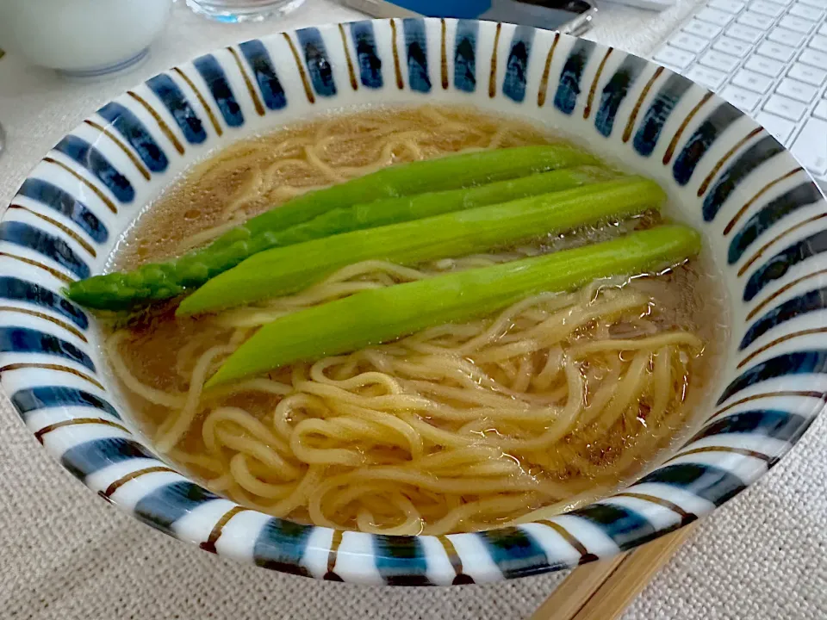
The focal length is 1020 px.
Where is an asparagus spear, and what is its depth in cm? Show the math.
Location: (307, 209)
Edges: (75, 300), (587, 153)
Apparent span = sqrt((587 - 75)^2 + (300 - 153)^2) = 533 px
Physical span: about 14.8 cm
Depth = focal length * physical span / apparent span = 1020 * 14.8 / 533 = 28.3 cm
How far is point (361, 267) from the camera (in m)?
0.267
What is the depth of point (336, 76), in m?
0.314
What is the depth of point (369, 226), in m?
0.276
